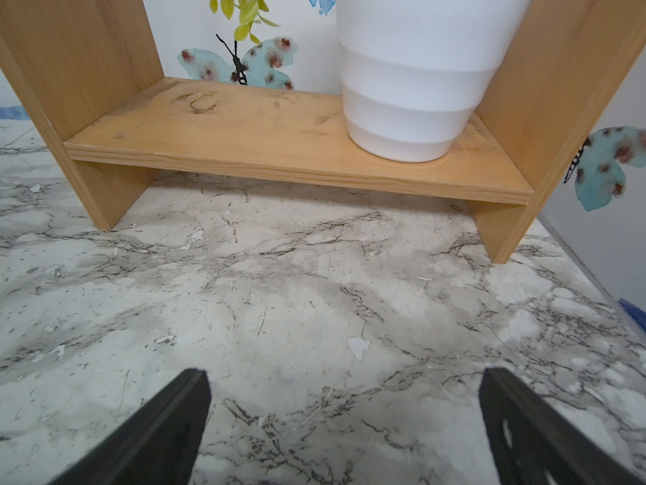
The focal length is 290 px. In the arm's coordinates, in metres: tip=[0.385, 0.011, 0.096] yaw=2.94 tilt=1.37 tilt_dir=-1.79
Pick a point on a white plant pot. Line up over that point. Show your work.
White plant pot: pixel (420, 59)
Going straight down, the gripper lands at: (326, 472)
Error right in the picture ≈ 0.045 m
Error up in the picture ≈ 0.158 m
Picture right, in the arm's axes = (cos(yaw), sin(yaw)) = (cos(2.94), sin(2.94)) = (-0.980, 0.200)
Picture up, in the arm's axes = (-sin(yaw), cos(yaw)) = (-0.200, -0.980)
Move = error right × picture right + error up × picture up = 0.045 × (-0.980, 0.200) + 0.158 × (-0.200, -0.980) = (-0.076, -0.146) m
Target = tip + move = (0.385, 0.011) + (-0.076, -0.146) = (0.309, -0.135) m
Length of the move = √((-0.076)² + (-0.146)²) = 0.165 m
Lined up before the move (within 0.02 m)? 0.165 ≥ 0.02, so no
